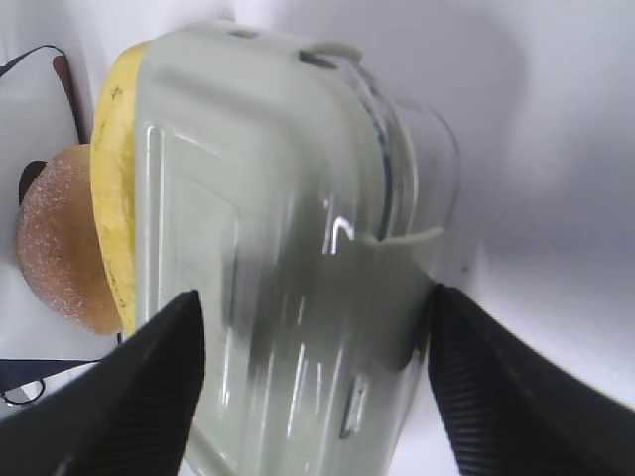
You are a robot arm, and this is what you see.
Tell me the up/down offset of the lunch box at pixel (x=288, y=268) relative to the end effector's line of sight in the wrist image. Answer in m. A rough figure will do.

up: 0.02 m

